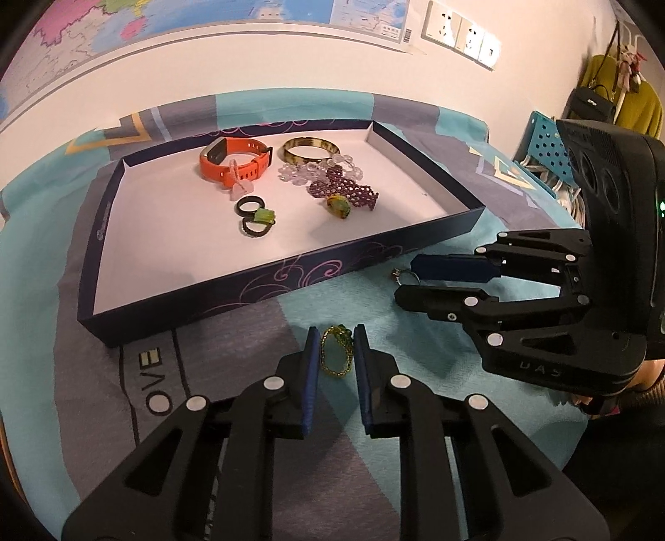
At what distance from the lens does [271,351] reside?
12.3cm

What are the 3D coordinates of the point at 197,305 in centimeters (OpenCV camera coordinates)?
(-6.8, 1.8, 11.3)

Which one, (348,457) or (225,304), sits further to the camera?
(225,304)

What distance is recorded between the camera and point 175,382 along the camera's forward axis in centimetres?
10.0

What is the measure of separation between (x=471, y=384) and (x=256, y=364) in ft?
0.397

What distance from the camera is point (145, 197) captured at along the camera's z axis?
0.173m

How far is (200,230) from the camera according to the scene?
16.1 cm

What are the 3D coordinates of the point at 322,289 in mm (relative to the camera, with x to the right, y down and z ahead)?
(-7, 12, 152)

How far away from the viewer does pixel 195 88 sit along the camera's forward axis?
245 millimetres

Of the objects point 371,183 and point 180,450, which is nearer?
point 180,450

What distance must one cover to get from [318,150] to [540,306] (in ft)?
0.833

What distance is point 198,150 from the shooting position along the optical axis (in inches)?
8.27

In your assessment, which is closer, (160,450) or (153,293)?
(160,450)

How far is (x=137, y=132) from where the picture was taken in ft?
0.751

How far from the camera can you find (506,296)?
172 mm

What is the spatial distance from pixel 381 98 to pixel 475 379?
433 mm

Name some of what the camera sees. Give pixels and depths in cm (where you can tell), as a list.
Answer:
- orange watch band (232, 160)
- dark blue tray (290, 271): 12.9 cm
- patterned cloth (232, 337): 12.3 cm
- green stone (335, 351): 12.8 cm
- bangle (310, 150)
- blue perforated rack (548, 154)

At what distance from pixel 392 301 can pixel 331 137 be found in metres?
0.217
